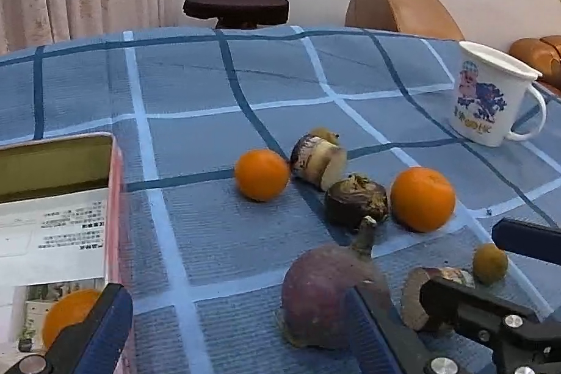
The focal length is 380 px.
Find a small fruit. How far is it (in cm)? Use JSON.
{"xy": [260, 169], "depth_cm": 24.5}
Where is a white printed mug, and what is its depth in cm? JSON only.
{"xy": [494, 81], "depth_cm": 30.6}
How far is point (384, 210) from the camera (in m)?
0.22
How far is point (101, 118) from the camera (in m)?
0.34
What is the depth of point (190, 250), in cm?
22.0
